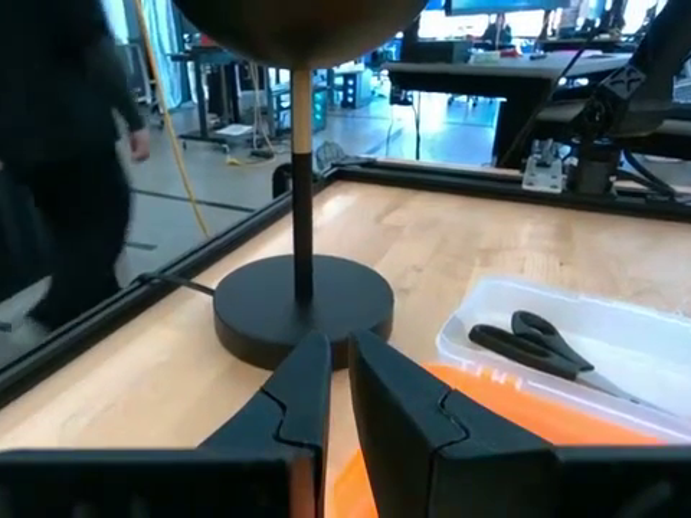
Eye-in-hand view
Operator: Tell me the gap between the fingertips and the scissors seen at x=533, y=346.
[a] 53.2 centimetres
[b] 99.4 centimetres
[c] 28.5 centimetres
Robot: [c]
